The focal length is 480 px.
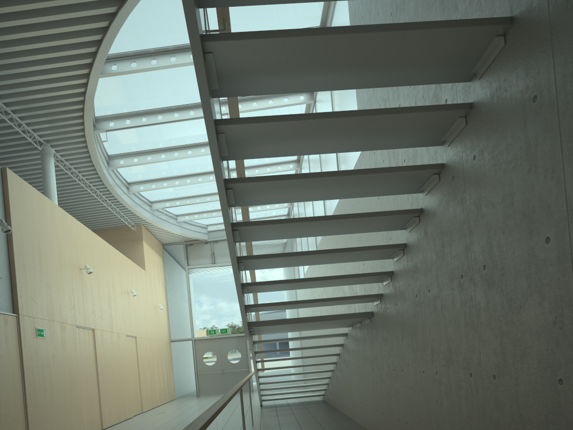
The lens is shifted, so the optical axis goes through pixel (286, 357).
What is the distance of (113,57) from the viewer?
715cm

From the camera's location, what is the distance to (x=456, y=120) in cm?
292

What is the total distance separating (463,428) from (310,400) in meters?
8.68

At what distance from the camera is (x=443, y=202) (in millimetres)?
3345

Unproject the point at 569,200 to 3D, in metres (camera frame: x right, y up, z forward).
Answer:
(1.20, 0.67, 2.02)

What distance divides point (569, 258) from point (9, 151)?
9.65 metres

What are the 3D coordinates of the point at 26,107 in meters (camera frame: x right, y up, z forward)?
(-3.96, 3.80, 7.22)

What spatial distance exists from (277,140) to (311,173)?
0.37 metres

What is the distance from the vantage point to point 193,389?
56.9 feet

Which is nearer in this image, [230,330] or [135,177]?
[135,177]

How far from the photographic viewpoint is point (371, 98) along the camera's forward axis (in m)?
4.97

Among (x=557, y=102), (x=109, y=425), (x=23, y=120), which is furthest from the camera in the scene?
(x=109, y=425)

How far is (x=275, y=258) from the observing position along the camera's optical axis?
4.22m

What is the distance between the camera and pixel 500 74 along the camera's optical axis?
246cm

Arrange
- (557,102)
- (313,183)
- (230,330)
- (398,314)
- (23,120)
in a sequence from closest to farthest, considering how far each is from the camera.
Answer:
1. (557,102)
2. (313,183)
3. (398,314)
4. (23,120)
5. (230,330)

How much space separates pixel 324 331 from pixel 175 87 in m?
5.41

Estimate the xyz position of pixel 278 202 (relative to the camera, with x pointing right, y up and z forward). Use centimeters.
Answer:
(-6, 120, 368)

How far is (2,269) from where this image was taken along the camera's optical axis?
6428 millimetres

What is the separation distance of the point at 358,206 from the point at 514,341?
12.7 ft

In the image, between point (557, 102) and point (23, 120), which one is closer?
point (557, 102)

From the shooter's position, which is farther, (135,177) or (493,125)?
(135,177)

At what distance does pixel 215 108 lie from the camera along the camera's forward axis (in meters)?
3.31

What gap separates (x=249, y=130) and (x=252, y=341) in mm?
4655
